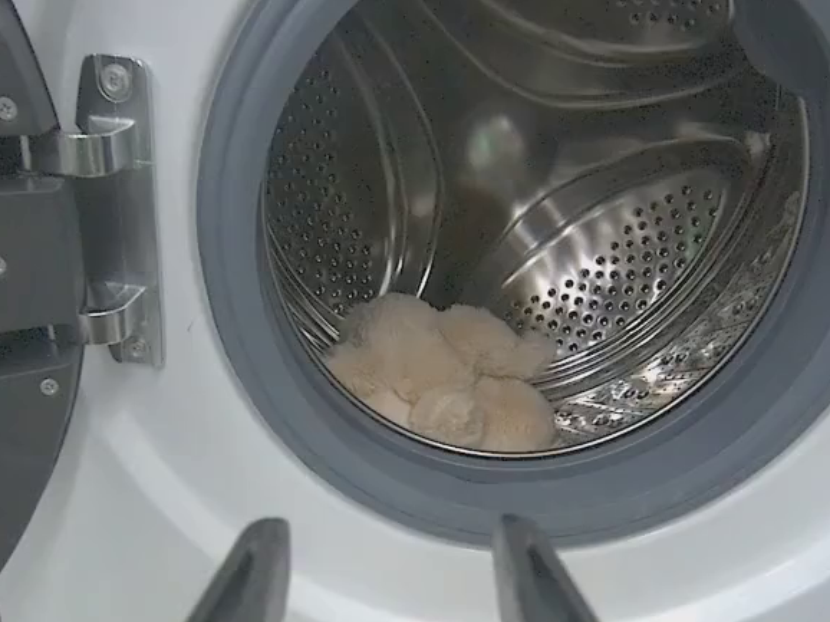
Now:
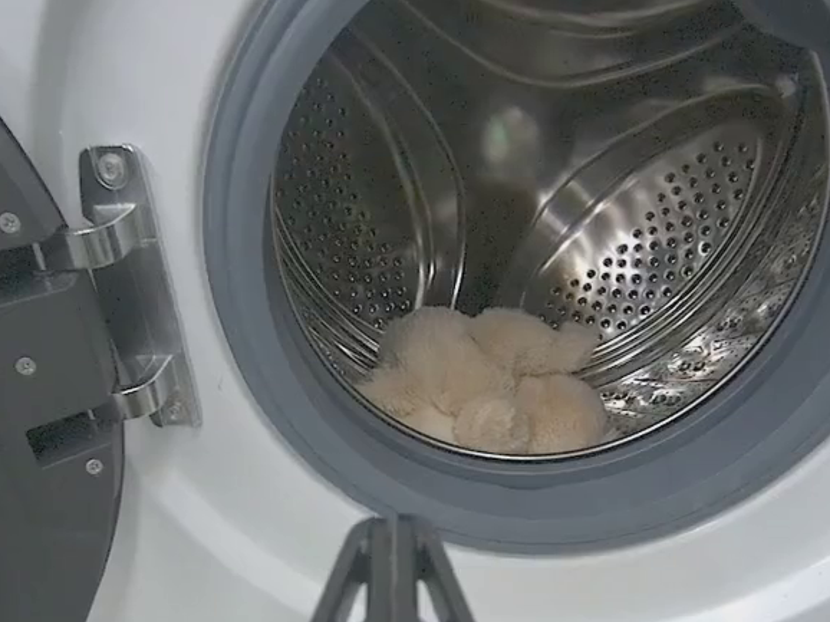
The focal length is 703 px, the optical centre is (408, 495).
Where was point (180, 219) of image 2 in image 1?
[177, 148]
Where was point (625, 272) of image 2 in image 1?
[583, 296]
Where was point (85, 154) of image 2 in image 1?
[90, 60]
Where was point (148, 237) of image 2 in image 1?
[142, 159]
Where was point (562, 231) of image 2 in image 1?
[531, 246]
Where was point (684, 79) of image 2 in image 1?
[664, 121]
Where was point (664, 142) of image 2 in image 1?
[635, 178]
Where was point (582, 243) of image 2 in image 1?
[546, 263]
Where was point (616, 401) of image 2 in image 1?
[562, 418]
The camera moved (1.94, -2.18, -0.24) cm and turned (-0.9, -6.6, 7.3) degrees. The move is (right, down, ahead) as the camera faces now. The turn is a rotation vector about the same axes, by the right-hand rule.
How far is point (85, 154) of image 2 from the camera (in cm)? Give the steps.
Match in image 1: (90, 60)
Lens distortion: too large to triangulate
Depth by eye ≈ 30.9 cm
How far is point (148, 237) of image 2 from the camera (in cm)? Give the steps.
Match in image 1: (142, 159)
Lens distortion: small
With the camera's turn undone = (142, 159) rotated by (0.9, 6.6, -7.3) degrees = (190, 189)
Parallax in y = 189 - 237 = -48 px
Pixels from centre = 189 - 495 = -306 px
Depth = (focal length * move down - pixels from centre * move ahead) / parallax = (703 * (-2.18) - (-306) * (-0.24)) / (-48) = (-1532.54 - 73.44) / (-48) = -1605.98 / (-48) = 33.5 cm
